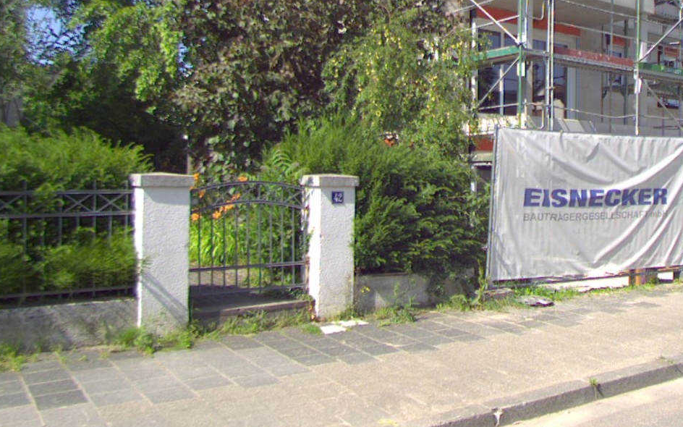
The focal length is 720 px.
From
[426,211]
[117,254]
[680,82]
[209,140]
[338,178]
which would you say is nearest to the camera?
[117,254]

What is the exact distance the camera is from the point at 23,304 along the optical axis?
6.26 metres

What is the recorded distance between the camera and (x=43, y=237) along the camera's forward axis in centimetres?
644

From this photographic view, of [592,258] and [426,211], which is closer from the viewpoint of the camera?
[426,211]

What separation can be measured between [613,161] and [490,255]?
2138mm

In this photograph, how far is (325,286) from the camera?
24.4ft

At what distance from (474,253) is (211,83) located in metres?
5.86

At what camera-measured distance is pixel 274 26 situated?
1052 cm

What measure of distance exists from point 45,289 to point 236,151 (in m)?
4.53

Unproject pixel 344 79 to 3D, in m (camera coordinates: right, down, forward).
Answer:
(0.05, -1.60, 8.89)

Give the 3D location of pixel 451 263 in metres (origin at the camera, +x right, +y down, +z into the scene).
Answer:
(1.26, 0.55, 8.13)

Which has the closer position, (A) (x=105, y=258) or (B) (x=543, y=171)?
(A) (x=105, y=258)

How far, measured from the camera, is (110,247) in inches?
261

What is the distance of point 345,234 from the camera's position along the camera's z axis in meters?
7.54

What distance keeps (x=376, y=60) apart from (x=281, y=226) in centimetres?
236

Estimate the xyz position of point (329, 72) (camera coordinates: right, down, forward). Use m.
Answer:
(-0.15, -1.94, 10.30)

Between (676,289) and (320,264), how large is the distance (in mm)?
4702

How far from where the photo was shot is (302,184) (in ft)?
24.5

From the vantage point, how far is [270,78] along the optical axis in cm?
1045

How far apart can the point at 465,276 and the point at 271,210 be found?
2349mm

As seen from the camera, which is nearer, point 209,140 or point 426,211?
point 426,211

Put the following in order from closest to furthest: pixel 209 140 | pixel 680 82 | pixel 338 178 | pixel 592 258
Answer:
pixel 338 178 < pixel 592 258 < pixel 209 140 < pixel 680 82

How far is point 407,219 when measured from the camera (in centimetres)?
801
